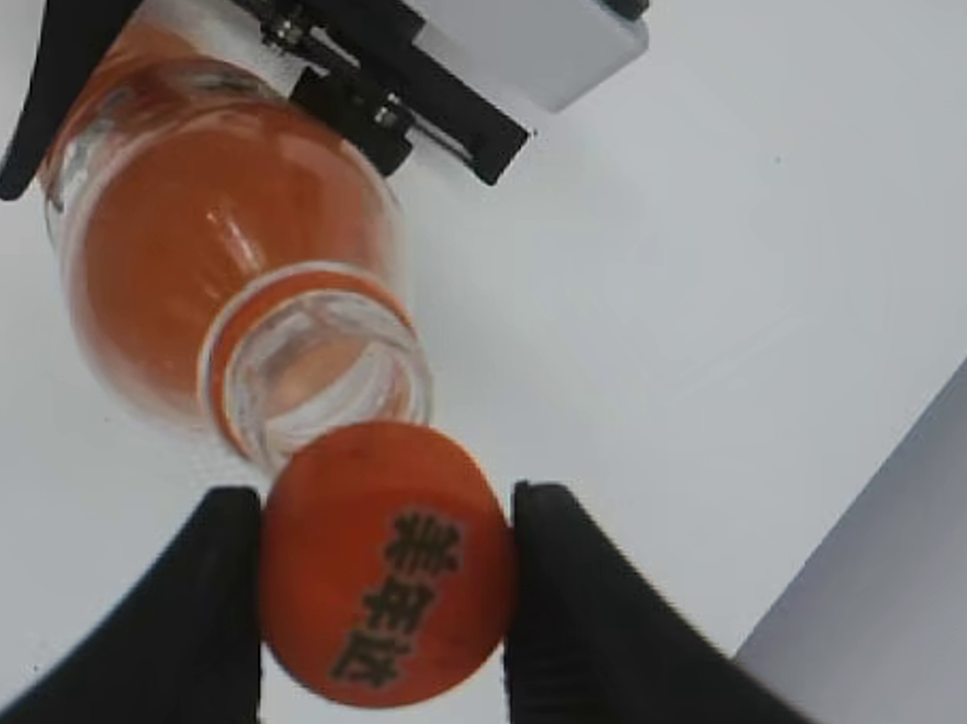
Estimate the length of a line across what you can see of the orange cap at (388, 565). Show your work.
Real size ≈ 3.0 cm
Edge pixels: (388, 423), (388, 705)
Apparent size = 705 − 423 = 282 px
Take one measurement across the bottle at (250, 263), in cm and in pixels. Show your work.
Real size ≈ 5.8 cm
Edge pixels: (154, 414), (334, 134)
Apparent size = √((334 − 154)² + (414 − 134)²) = 333 px
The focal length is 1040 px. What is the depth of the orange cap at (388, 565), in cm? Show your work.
Depth = focal length × real size / apparent size = 1040 × 3.0 / 282 = 11.1 cm
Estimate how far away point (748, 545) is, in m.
0.503
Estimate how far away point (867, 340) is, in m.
0.481
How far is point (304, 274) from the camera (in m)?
0.143
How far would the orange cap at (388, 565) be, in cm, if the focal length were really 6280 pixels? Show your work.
Depth = focal length × real size / apparent size = 6280 × 3.0 / 282 = 66.8 cm
